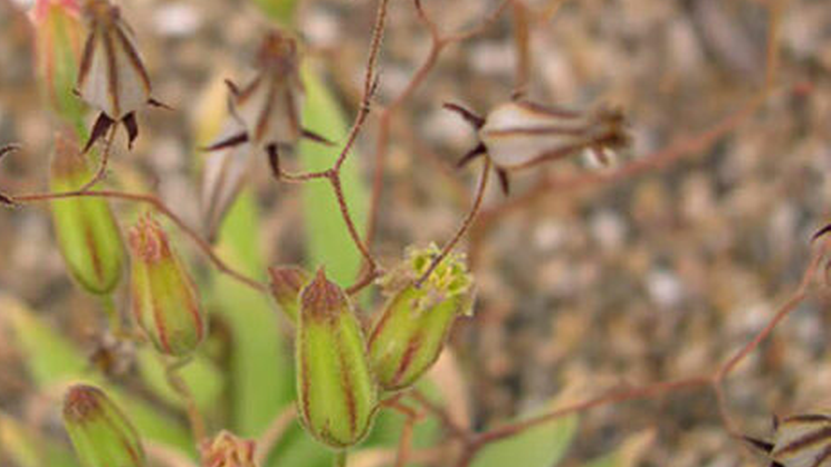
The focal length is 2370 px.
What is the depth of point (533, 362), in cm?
24.5
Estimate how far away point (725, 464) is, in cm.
24.3
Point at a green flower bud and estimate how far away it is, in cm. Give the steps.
Position in the image: (332, 366)
Endpoints: (319, 268), (343, 447)
Apparent span = √((343 − 319)² + (447 − 268)²) = 181 px
Physical span ≈ 1.2 cm
Depth = focal length × physical span ÷ apparent span = 2370 × 1.2 ÷ 181 = 15.7 cm
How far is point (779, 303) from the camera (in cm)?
24.8
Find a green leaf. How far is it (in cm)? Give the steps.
Position in the image: (250, 326)
Endpoints: (238, 198), (261, 433)
Apparent span = √((261 − 238)² + (433 − 198)²) = 236 px
Physical span ≈ 2.2 cm
Depth = focal length × physical span ÷ apparent span = 2370 × 2.2 ÷ 236 = 22.1 cm
